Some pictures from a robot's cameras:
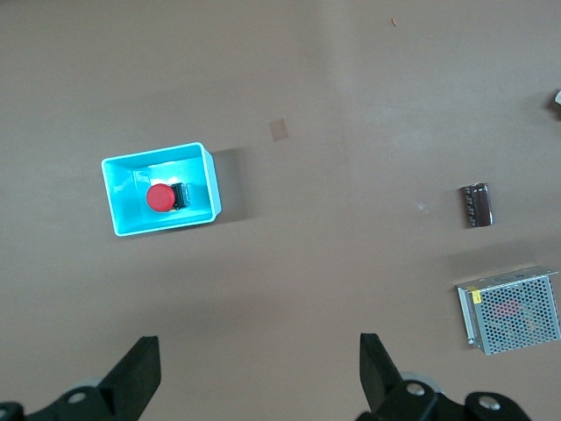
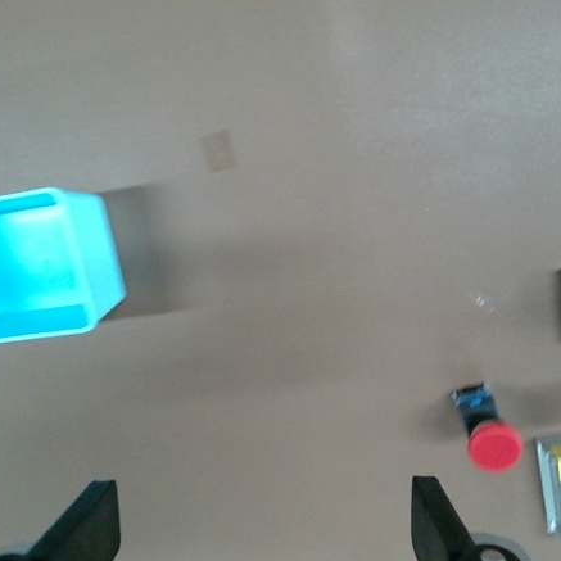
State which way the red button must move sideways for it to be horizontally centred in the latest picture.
left
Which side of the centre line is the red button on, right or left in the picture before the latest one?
left
